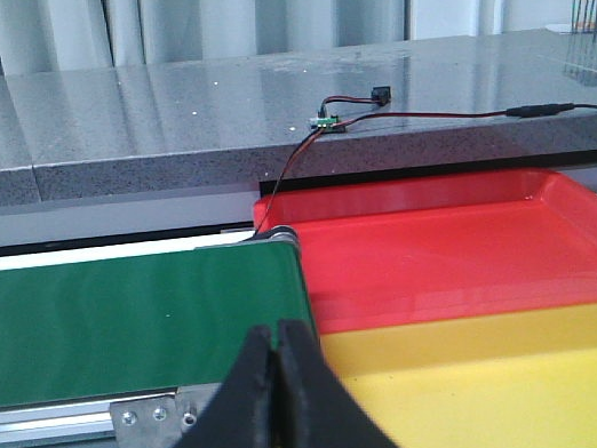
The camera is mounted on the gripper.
- From where the camera is, is the point at 251,52 the more distant one compared to the point at 510,277? True or false?
- true
- From the camera, how far is the point at 295,244?
- about 0.425 m
- I'd like to know the distance between the point at 321,226 and the point at 233,335.
- about 0.287 m
